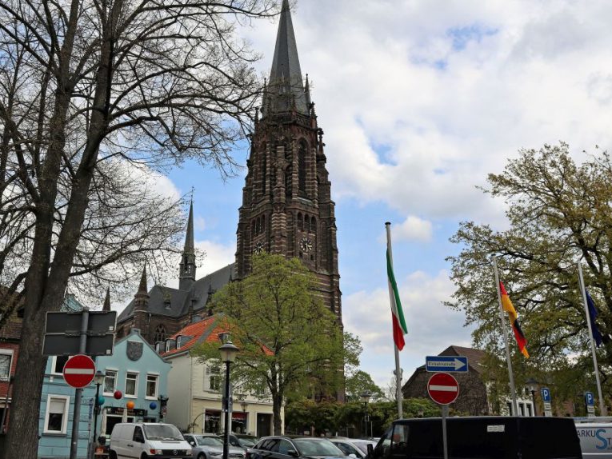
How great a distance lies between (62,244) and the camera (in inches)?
436

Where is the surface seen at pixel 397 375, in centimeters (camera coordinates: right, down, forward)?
(260, 419, 1697)

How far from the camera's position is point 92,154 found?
11646mm

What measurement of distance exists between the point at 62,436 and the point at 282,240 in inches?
1747

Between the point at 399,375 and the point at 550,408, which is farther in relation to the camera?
the point at 550,408

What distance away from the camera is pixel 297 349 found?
3261 cm

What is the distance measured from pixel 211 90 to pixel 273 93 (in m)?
1.26

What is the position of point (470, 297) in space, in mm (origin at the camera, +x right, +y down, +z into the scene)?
(7272, 3035, 26463)

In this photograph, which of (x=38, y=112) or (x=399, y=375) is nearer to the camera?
(x=38, y=112)

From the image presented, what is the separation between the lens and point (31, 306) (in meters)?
10.8

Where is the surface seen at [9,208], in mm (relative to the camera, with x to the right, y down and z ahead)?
(-6450, -461, 12275)

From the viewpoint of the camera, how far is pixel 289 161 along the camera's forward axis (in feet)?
262

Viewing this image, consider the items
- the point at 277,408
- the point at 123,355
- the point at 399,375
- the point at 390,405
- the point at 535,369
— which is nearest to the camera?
the point at 399,375

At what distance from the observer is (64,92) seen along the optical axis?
11.8m

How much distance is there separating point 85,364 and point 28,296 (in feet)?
10.7

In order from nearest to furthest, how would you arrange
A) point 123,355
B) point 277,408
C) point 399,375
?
point 399,375, point 277,408, point 123,355

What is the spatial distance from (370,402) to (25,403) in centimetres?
4723

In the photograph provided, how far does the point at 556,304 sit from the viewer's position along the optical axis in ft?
79.6

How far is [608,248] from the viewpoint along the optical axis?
24553 millimetres

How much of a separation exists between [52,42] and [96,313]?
6101 millimetres

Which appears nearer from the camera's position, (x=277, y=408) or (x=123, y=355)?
(x=277, y=408)

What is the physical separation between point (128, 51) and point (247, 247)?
68.1 m

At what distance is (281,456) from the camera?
16.5 m
